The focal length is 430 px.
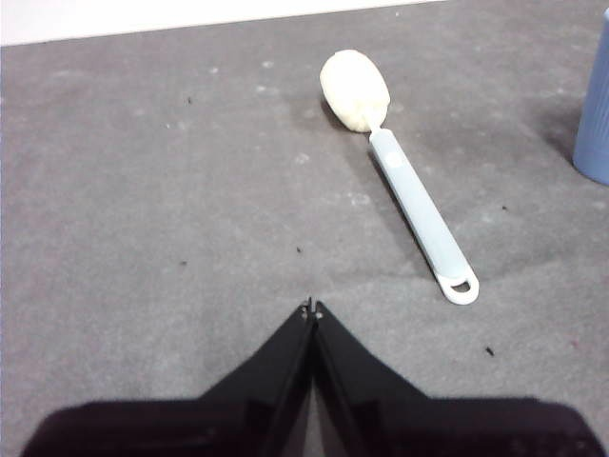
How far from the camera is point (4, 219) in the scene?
0.314m

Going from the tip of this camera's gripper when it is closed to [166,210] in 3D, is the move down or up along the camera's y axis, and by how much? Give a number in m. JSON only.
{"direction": "up", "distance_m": 0.040}

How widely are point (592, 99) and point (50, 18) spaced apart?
0.673 meters

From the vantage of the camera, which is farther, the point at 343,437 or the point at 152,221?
the point at 152,221

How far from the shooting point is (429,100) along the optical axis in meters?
0.437

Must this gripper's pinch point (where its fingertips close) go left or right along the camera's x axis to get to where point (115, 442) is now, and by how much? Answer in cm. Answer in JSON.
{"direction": "left", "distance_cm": 2.3}

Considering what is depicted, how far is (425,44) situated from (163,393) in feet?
1.714

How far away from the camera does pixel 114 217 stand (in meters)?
0.311

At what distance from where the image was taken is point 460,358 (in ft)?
0.704

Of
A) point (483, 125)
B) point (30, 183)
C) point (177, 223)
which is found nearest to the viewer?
point (177, 223)

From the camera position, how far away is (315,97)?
17.84 inches

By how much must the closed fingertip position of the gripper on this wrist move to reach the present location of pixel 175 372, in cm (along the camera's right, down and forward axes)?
(-6.7, 4.4, 8.2)

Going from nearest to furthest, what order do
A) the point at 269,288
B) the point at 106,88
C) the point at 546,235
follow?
the point at 269,288 < the point at 546,235 < the point at 106,88

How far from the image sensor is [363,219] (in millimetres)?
299

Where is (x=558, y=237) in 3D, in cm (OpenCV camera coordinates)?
(15.7, 0.5, 27.8)

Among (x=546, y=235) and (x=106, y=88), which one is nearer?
(x=546, y=235)

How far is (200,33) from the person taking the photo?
62.5 cm

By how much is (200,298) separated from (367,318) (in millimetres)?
97

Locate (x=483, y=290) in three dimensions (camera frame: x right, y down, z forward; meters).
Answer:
(0.098, 0.035, 0.247)

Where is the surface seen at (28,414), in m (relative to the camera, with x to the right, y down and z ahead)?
(-0.132, 0.087, 0.201)

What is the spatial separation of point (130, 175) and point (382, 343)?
247 millimetres

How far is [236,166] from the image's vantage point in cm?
35.7

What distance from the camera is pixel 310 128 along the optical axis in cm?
40.4

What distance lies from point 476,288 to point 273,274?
117 mm

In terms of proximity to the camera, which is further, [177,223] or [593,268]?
[177,223]

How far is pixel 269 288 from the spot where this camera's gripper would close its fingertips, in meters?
0.124
